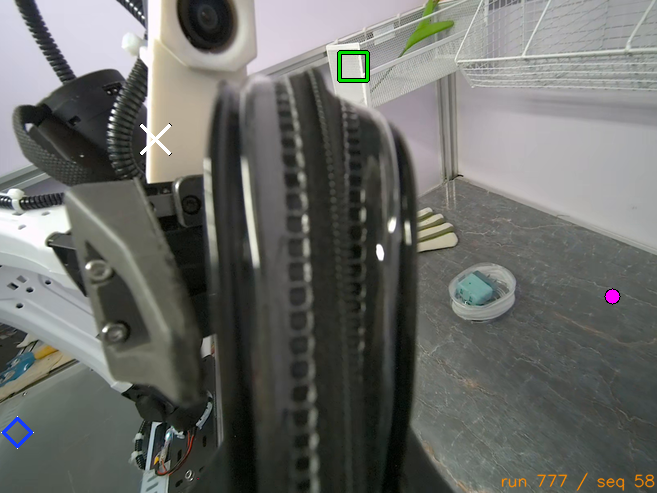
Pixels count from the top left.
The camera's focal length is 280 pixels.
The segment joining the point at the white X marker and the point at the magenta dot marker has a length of 23.2 inches.
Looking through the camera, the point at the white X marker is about 3.7 inches away.
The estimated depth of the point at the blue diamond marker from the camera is 20.9 inches.
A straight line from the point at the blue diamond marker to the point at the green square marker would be 36.7 inches long.
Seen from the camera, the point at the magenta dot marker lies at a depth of 16.8 inches.
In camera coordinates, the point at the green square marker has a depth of 19.5 inches.
